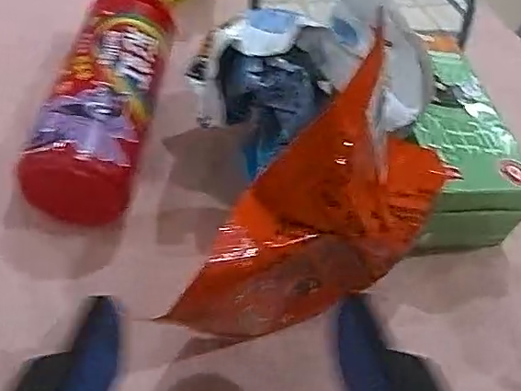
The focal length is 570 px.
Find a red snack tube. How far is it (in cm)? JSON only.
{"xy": [104, 103], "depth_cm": 16.0}
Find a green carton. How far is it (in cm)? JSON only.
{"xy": [481, 149], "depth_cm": 17.8}
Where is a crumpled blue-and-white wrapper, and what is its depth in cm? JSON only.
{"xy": [260, 85], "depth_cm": 15.5}
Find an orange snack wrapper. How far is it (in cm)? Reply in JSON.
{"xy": [315, 223], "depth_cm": 11.8}
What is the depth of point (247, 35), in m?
0.149
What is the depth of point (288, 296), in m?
0.131
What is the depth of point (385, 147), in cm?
14.9
